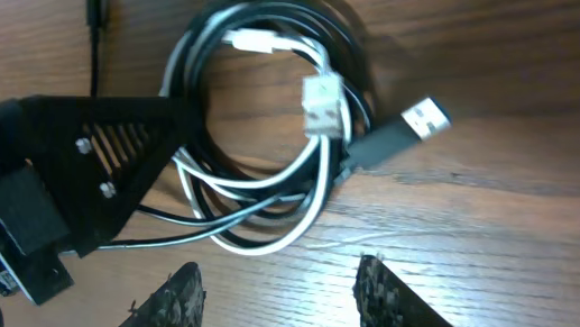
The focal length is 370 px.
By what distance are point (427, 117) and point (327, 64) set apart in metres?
0.05

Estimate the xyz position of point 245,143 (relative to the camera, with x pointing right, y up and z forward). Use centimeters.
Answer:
(-2.4, 1.1, 19.4)

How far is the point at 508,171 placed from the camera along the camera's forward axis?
5.64 inches

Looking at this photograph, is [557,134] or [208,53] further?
[208,53]

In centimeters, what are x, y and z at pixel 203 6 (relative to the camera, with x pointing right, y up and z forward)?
(-4.8, 8.6, 19.7)

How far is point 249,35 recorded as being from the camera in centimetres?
17.3

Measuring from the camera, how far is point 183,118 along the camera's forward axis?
18.0 centimetres

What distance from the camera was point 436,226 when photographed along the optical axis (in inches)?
6.16

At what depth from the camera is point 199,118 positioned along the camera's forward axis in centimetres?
19.6

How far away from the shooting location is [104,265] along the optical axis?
25.6cm

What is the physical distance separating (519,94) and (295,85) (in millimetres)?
92

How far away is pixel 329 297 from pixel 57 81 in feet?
0.80

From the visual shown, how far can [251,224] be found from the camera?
0.20 m

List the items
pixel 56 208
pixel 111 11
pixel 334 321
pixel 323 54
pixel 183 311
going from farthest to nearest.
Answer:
1. pixel 111 11
2. pixel 334 321
3. pixel 323 54
4. pixel 56 208
5. pixel 183 311

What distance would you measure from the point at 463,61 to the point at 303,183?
0.276ft

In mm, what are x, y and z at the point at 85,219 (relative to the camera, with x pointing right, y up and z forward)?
(-82, -22, 141)

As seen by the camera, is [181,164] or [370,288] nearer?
[370,288]

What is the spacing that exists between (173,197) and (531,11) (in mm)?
195

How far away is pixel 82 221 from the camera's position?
139mm

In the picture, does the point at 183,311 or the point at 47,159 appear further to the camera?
the point at 47,159

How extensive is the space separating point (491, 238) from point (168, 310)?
0.425 ft

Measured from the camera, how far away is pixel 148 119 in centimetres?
16.5

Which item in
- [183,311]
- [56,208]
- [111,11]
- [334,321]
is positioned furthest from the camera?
[111,11]
